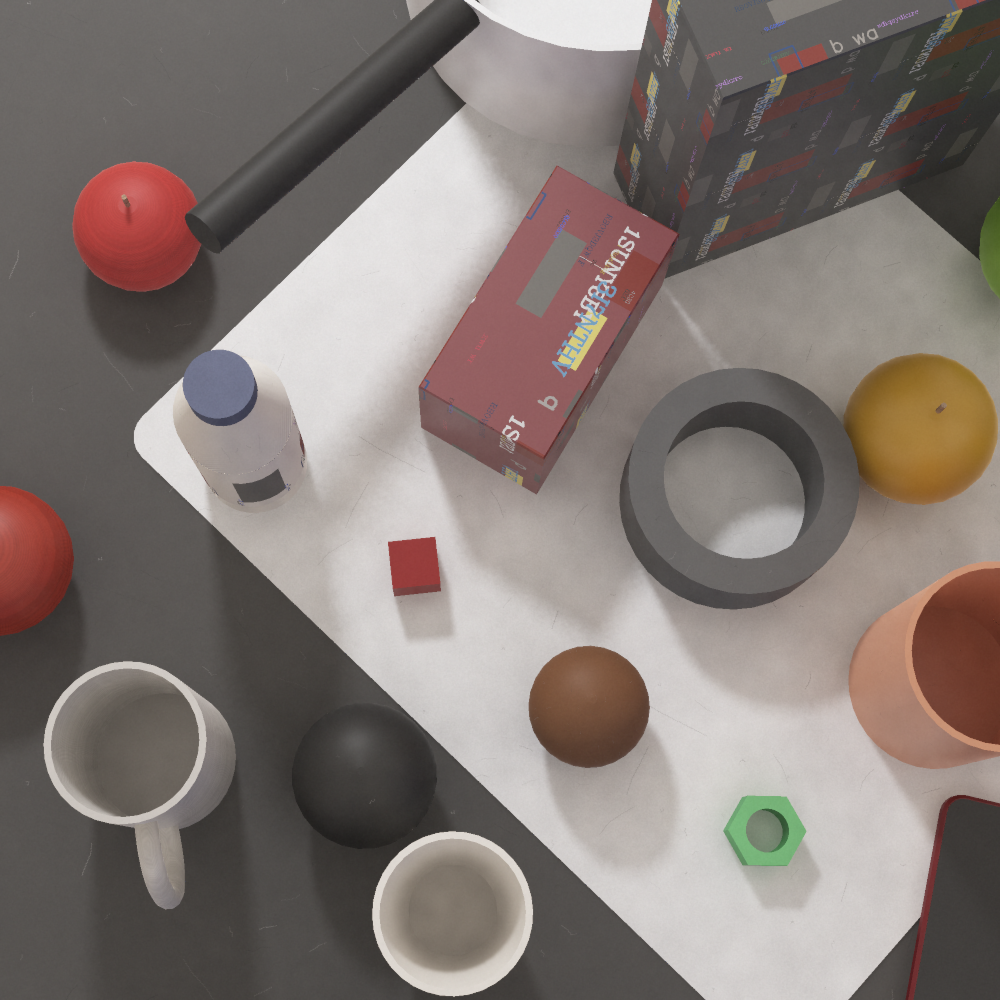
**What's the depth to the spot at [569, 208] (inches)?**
33

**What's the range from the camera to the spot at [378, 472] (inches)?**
35

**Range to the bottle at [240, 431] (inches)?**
30

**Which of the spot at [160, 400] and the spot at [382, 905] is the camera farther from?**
spot at [160, 400]

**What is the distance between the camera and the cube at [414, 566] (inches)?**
34

